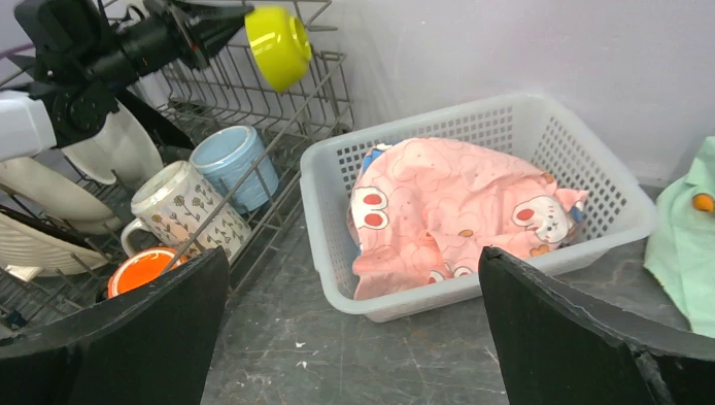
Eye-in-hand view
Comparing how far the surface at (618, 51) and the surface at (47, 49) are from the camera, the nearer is the surface at (47, 49).
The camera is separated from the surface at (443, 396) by 455 mm.
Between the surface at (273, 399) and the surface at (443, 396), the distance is 182 mm.
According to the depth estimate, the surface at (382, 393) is 466 mm from the camera.
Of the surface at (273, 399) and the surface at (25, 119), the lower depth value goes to the surface at (25, 119).
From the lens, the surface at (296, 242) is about 624 mm away.
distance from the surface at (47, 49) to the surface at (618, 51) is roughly 629 mm
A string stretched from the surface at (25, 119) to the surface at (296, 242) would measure 336 mm.
